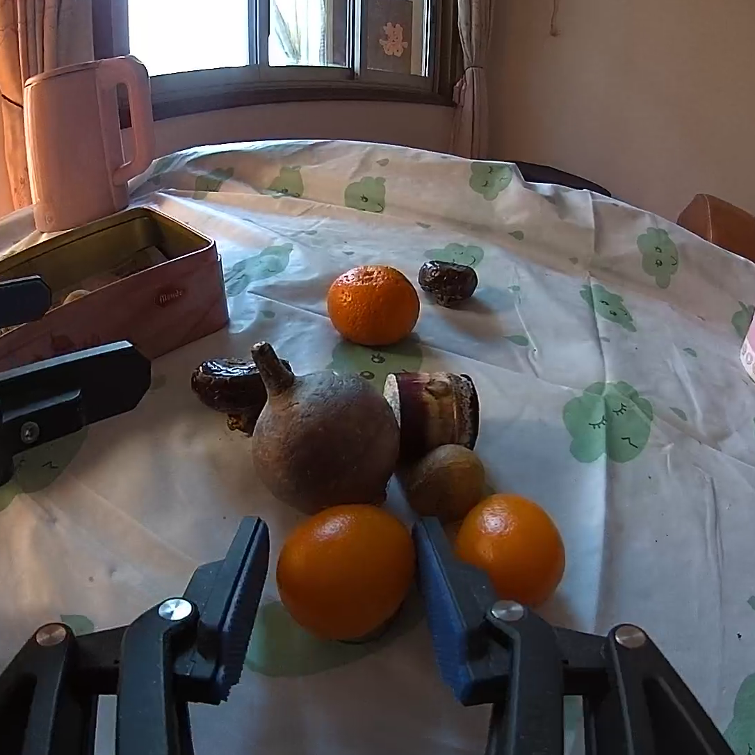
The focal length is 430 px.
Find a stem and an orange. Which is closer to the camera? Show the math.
Stem: at (275, 375), depth ≈ 12.8 cm
Orange: at (349, 561), depth ≈ 9.8 cm
Comparison: 9.8 < 12.8
Closer: orange
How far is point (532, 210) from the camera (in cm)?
32.1
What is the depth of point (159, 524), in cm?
13.8
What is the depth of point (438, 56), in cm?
158.3
